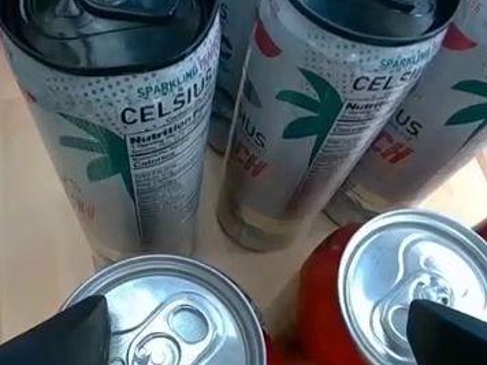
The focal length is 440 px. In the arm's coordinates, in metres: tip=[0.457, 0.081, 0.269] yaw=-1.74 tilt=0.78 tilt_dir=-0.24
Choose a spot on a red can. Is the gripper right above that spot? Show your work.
Red can: at (171, 362)
Spot straight below the gripper: (264, 322)
Gap right in the picture ≈ -0.023 m
Gap up in the picture ≈ -0.011 m
Picture right, in the arm's axes = (cos(yaw), sin(yaw)) = (cos(-1.74), sin(-1.74)) = (-0.168, -0.986)
Picture up, in the arm's axes = (-sin(yaw), cos(yaw)) = (0.986, -0.168)
Move = gap right × picture right + gap up × picture up = -0.023 × (-0.168, -0.986) + (-0.011) × (0.986, -0.168) = (-0.007, 0.025) m
Goal = tip + move = (0.457, 0.081) + (-0.007, 0.025) = (0.450, 0.106) m
Distance to move = √((-0.007)² + 0.025²) = 0.026 m
Lined up (within 0.02 m)? 0.026 ≥ 0.02, so no
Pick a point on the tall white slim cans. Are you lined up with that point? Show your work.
Tall white slim cans: at (123, 123)
Spot straight below the gripper: (264, 322)
Gap right in the picture ≈ -0.038 m
Gap up in the picture ≈ 0.044 m
Picture right, in the arm's axes = (cos(yaw), sin(yaw)) = (cos(-1.74), sin(-1.74)) = (-0.168, -0.986)
Picture up, in the arm's axes = (-sin(yaw), cos(yaw)) = (0.986, -0.168)
Move = gap right × picture right + gap up × picture up = -0.038 × (-0.168, -0.986) + 0.044 × (0.986, -0.168) = (0.050, 0.030) m
Goal = tip + move = (0.457, 0.081) + (0.050, 0.030) = (0.507, 0.111) m
Distance to move = √(0.050² + 0.030²) = 0.058 m
Lined up (within 0.02 m)? 0.058 ≥ 0.02, so no
